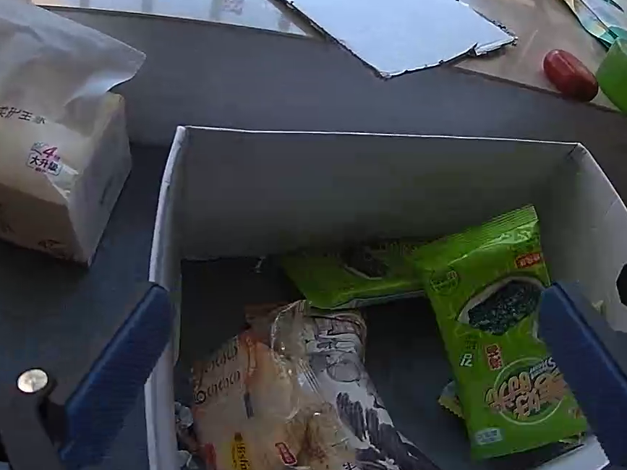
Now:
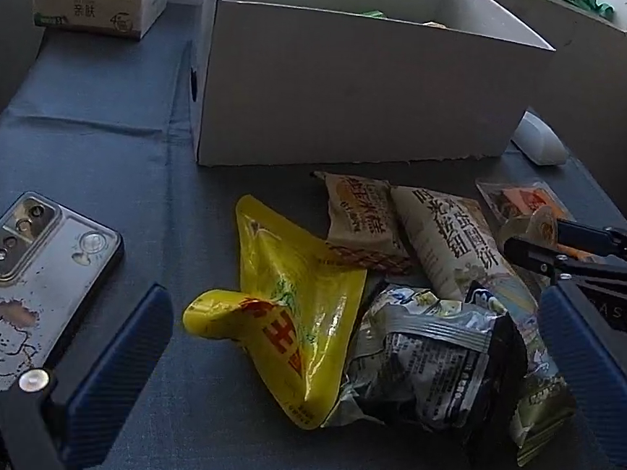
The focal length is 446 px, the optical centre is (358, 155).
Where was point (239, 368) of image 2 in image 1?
out of view
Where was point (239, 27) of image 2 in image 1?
out of view
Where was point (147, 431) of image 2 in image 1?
out of view
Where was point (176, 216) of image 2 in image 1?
out of view
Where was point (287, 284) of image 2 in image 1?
out of view
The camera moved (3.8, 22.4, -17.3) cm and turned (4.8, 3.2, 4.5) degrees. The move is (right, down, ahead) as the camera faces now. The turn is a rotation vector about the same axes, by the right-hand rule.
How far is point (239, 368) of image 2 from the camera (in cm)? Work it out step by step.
Match in image 1: out of view, so can't triangulate
Estimated depth ≈ 19.0 cm
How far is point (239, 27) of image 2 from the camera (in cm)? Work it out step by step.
Match in image 1: out of view, so can't triangulate
Estimated depth ≈ 23.8 cm
